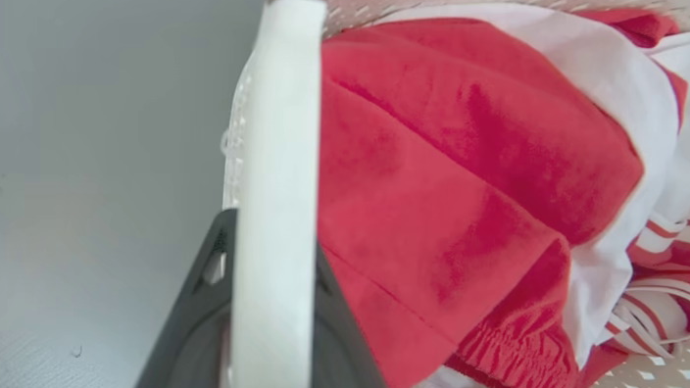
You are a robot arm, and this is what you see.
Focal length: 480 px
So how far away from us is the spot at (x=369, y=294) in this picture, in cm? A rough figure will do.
Around 14 cm
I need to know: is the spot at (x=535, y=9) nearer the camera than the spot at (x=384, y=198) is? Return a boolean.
False
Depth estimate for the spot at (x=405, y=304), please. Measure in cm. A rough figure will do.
Around 15 cm
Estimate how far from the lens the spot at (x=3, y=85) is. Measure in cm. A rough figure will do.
Around 17 cm
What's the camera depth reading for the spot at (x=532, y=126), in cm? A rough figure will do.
Around 16 cm
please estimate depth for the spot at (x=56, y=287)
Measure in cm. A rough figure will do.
Around 19 cm
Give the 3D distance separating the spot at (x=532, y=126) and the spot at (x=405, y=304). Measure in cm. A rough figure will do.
Around 7 cm
